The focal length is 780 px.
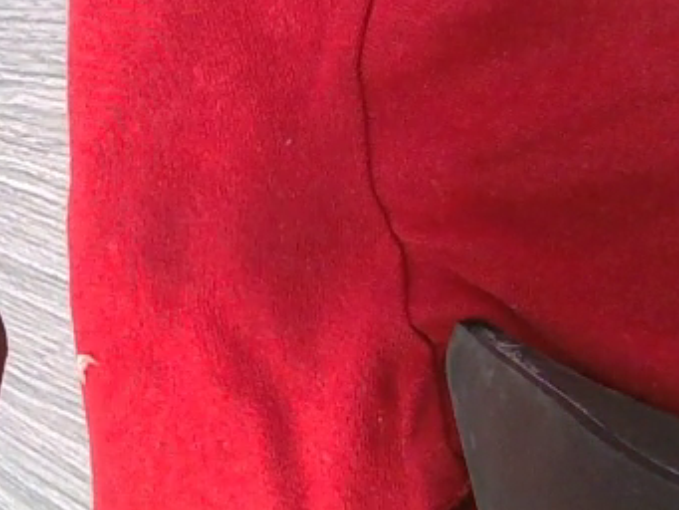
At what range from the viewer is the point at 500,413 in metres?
0.126

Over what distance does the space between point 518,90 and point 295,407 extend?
7.8cm

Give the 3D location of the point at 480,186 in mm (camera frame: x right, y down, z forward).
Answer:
(25, -12, 144)

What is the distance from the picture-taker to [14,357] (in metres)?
0.241

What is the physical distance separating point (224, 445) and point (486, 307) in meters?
0.069

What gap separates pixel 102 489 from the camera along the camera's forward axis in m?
0.200

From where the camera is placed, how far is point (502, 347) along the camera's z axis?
12.9cm

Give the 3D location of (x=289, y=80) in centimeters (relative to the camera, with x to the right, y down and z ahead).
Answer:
(-1.1, -3.6, 16.1)

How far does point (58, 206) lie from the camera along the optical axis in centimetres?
21.9

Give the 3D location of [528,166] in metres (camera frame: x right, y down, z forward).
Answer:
(0.032, -0.015, 0.140)

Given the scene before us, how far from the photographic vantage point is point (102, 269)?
188 millimetres

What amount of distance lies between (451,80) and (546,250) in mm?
34

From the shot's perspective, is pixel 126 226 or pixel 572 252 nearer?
pixel 572 252

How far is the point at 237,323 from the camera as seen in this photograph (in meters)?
0.172

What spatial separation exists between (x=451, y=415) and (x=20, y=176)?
5.88 inches

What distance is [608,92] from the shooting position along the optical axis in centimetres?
13.2

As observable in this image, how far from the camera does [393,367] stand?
15.7cm

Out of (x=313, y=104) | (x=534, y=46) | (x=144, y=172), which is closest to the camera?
(x=534, y=46)

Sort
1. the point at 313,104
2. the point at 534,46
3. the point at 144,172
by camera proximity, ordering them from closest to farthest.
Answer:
1. the point at 534,46
2. the point at 313,104
3. the point at 144,172

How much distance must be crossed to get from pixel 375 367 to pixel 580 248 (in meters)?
0.046

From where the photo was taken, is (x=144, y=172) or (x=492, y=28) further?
(x=144, y=172)

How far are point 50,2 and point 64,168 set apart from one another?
0.154 feet

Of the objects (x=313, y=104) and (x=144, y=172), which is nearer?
(x=313, y=104)
